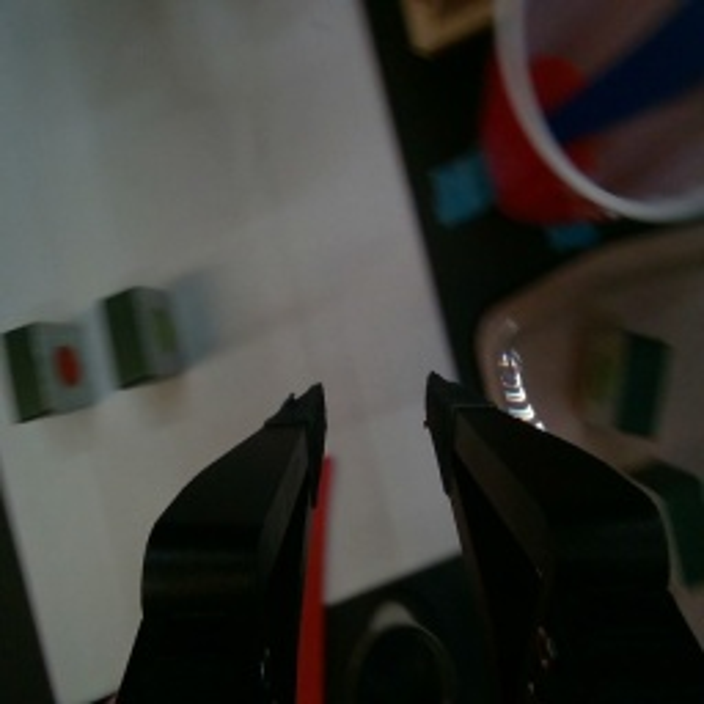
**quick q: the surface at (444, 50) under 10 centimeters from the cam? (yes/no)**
no

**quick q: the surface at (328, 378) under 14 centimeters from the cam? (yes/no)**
no

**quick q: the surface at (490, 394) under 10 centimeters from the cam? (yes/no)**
no

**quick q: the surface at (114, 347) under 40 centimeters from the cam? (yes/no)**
yes

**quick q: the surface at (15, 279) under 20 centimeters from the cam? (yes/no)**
no

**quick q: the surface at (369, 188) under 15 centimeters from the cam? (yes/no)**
no

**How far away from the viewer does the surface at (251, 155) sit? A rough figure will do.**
25 centimeters

